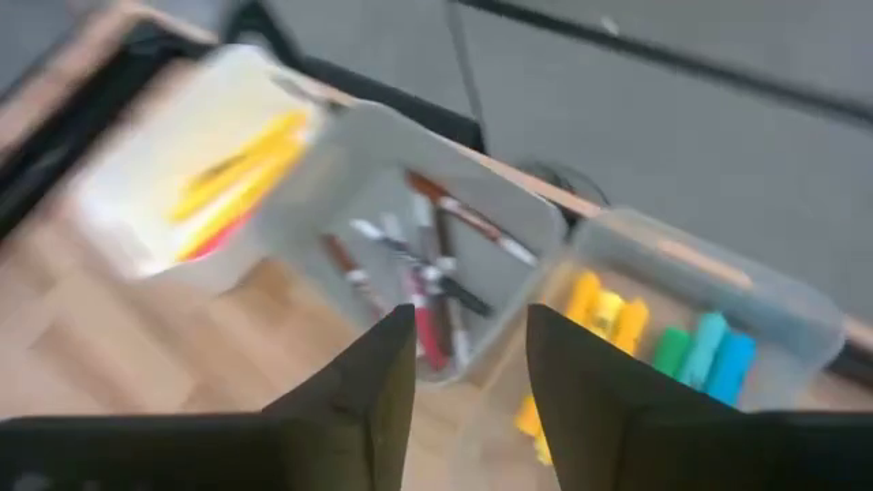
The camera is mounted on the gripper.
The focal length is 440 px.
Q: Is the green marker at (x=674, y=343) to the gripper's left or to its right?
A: Right.
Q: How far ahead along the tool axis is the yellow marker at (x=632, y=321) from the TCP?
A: Around 167 millimetres.
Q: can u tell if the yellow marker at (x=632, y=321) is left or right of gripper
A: Right.
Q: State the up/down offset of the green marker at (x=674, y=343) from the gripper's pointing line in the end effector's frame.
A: Down 104 millimetres.
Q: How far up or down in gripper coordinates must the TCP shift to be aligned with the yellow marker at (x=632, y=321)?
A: Down 95 millimetres.
